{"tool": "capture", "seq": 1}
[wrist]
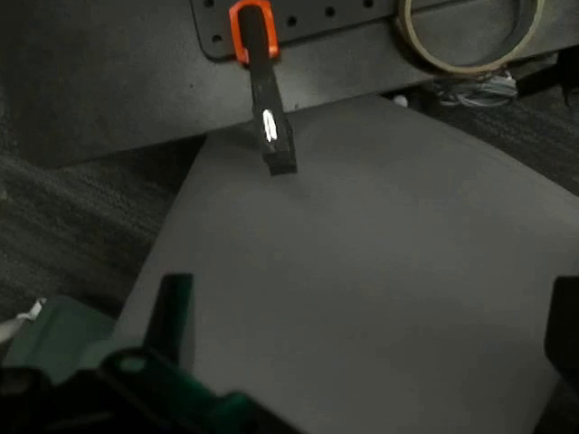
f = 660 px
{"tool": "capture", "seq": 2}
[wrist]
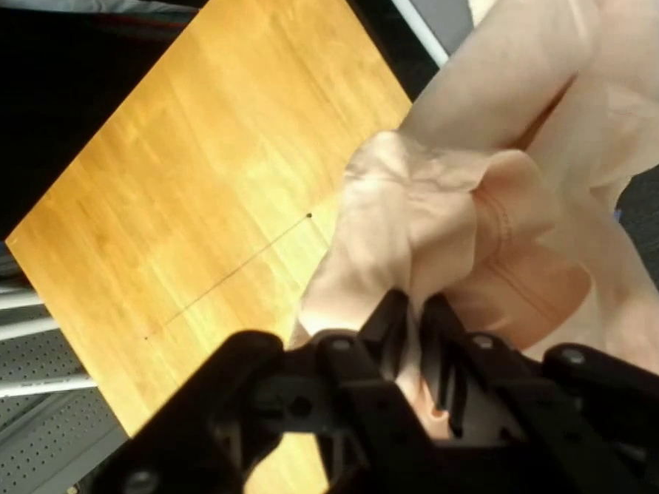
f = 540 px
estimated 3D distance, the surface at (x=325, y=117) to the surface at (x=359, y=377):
421mm
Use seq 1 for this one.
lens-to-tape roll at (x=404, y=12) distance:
451mm
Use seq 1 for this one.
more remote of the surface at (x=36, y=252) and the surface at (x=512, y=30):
the surface at (x=36, y=252)
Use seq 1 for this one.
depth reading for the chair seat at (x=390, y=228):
723mm
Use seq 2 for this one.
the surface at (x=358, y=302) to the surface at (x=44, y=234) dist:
709mm
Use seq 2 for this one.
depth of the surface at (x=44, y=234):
744mm
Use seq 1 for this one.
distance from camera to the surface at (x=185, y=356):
136mm
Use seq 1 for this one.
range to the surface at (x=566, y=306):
156mm
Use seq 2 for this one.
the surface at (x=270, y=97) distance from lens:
527mm
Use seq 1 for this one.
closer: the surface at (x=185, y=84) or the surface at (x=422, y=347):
the surface at (x=185, y=84)
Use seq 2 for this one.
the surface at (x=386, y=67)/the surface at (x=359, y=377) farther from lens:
the surface at (x=386, y=67)
